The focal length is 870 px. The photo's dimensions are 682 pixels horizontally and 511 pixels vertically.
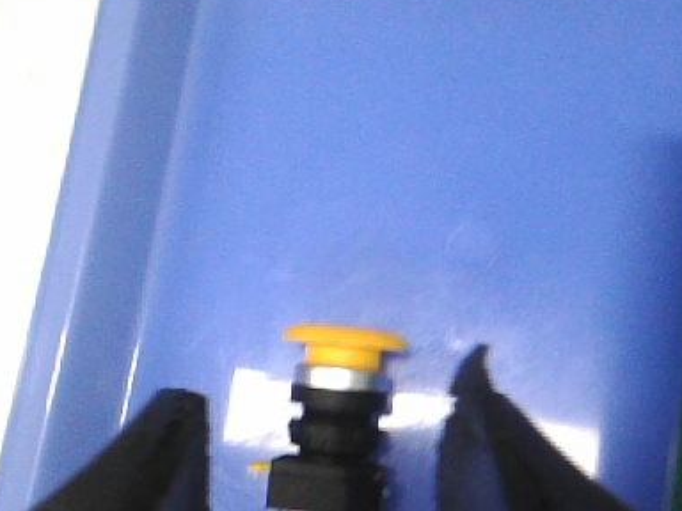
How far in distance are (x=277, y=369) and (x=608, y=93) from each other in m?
0.141

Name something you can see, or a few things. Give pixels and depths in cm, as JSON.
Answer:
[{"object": "button", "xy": [331, 465], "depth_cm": 24.7}]

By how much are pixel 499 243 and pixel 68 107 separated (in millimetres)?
159

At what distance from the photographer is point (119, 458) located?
0.323 feet

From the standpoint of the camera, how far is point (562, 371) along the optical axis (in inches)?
10.70

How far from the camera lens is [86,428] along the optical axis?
0.906 feet

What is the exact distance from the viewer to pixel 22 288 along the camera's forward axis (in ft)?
0.982

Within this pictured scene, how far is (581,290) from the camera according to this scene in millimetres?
275

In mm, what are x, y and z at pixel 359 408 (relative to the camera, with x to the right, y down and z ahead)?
(5, 44, 248)

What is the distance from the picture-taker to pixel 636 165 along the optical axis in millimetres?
280

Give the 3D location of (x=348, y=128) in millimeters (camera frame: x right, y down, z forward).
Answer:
(3, -43, 296)

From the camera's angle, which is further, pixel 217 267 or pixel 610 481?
pixel 217 267

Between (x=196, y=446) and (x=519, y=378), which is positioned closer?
(x=196, y=446)

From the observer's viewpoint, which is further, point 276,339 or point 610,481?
point 276,339

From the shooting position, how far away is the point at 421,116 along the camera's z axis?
0.293 meters

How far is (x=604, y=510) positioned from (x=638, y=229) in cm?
20.2

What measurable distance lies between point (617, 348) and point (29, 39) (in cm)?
23.1

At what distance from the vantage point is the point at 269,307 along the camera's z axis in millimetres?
288
